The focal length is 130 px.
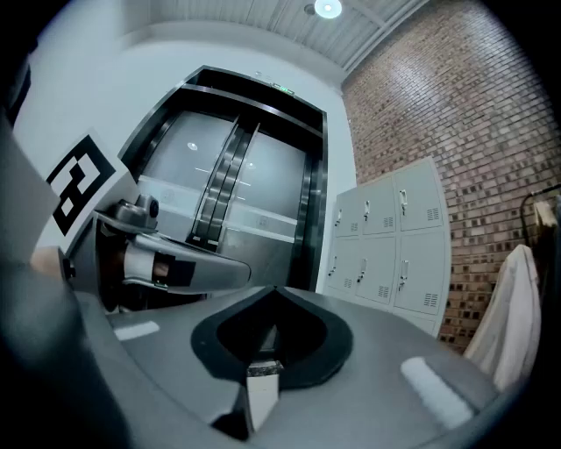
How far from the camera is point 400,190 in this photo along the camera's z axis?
0.705 metres

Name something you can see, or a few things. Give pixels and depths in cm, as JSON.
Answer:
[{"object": "lockers", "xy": [390, 237], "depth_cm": 71.6}]

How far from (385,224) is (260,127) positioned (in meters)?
1.621

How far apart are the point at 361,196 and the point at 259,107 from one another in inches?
55.29

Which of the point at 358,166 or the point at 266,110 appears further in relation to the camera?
the point at 358,166

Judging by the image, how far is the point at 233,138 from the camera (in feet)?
3.995

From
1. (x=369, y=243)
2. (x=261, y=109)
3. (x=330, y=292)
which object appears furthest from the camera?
(x=261, y=109)

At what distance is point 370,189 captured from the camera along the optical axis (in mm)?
944

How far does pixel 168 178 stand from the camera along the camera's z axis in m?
0.943

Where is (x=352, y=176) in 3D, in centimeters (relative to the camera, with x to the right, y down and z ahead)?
(97.0, -61.2, 159.9)

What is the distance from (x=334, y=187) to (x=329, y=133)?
2.835 feet

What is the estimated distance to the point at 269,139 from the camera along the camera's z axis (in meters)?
1.419

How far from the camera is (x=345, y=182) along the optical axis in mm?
1502

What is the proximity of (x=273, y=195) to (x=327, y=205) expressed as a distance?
1.831ft

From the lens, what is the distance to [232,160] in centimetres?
118.6

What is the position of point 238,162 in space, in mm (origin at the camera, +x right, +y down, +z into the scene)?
(-410, -588, 1209)

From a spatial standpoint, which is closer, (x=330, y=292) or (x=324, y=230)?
(x=330, y=292)

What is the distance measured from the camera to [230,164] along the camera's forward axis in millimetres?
1175
